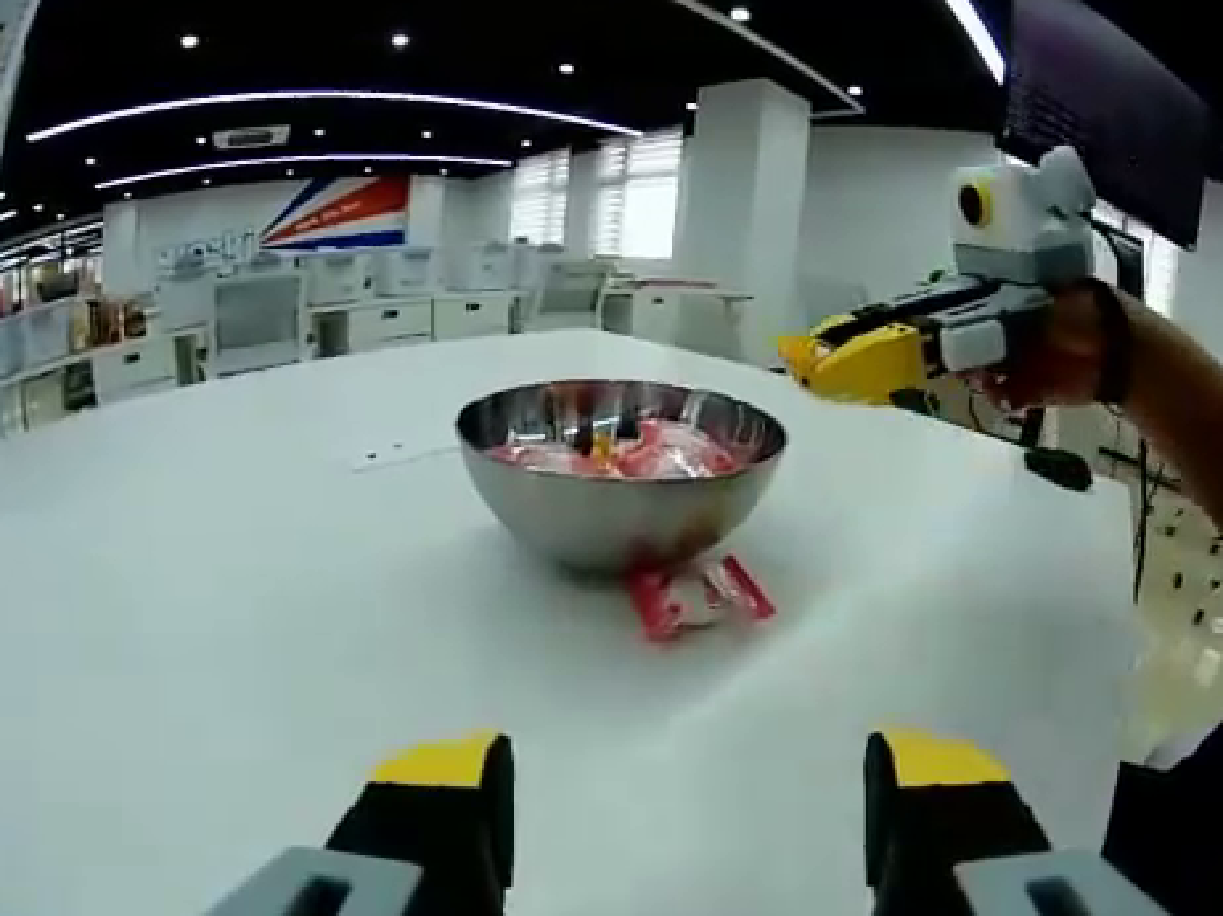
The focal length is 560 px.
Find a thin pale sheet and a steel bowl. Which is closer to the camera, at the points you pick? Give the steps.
Thin pale sheet: at (401, 454), depth ≈ 48.7 cm
Steel bowl: at (623, 491), depth ≈ 25.1 cm
Compare the depths: 25.1 < 48.7
Closer: steel bowl
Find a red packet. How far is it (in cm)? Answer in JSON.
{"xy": [702, 599], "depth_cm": 29.0}
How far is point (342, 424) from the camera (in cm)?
54.7
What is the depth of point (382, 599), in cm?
28.1
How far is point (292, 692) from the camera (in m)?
0.20
